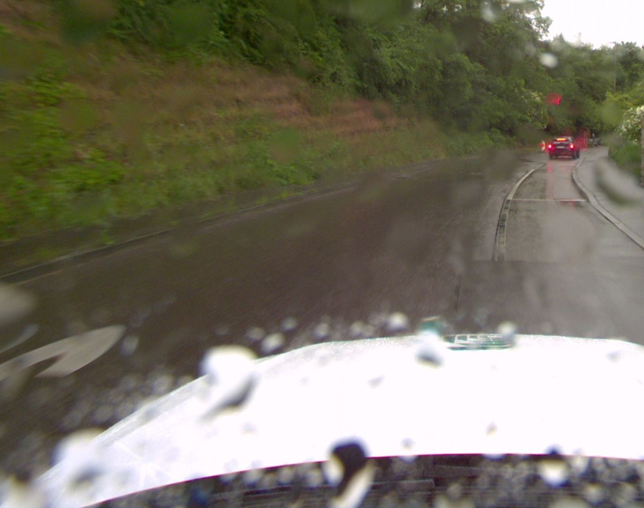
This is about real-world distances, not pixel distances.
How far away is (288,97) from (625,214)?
43.8 ft

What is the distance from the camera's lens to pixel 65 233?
9.13m

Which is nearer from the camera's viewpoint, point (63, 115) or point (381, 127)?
point (63, 115)

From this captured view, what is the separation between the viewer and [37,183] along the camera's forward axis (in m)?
9.53

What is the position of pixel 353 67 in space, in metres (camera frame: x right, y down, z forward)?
(1.42, -8.65, 24.15)

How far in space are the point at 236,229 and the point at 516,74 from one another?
4586 centimetres

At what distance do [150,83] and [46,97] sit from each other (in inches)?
118

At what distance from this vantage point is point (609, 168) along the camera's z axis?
2041 cm

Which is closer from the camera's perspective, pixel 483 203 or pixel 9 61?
pixel 9 61

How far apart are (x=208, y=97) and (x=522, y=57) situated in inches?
2106

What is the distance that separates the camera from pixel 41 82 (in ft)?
33.4

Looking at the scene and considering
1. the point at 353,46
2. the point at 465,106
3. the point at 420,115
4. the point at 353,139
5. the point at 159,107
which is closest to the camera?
the point at 159,107

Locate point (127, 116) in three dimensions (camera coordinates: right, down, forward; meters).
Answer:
(-3.90, -2.91, 11.92)

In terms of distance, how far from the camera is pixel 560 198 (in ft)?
40.1

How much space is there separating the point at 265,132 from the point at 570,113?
55.6m

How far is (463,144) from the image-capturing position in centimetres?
3559

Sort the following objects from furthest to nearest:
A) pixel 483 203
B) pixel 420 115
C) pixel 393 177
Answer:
pixel 420 115 > pixel 393 177 > pixel 483 203

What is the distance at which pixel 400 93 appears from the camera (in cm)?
2807

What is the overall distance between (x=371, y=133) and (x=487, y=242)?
687 inches

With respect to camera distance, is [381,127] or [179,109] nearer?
[179,109]

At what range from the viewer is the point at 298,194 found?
1341 centimetres

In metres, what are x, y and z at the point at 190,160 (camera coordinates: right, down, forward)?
(-2.85, -2.17, 12.85)

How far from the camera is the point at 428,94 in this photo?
31.7 metres
